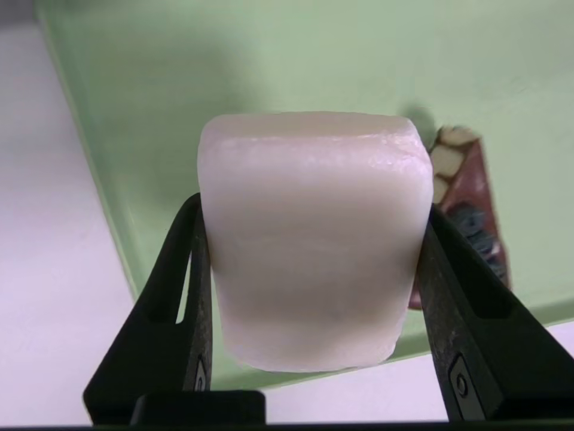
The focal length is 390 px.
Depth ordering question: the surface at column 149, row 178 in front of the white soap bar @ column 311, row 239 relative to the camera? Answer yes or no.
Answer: no
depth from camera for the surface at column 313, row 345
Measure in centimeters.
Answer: 13.1 cm
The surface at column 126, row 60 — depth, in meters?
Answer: 0.192 m
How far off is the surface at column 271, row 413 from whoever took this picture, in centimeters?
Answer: 26.1 cm
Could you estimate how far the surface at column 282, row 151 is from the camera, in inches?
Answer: 4.0 in
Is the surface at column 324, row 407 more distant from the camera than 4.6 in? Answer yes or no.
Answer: yes
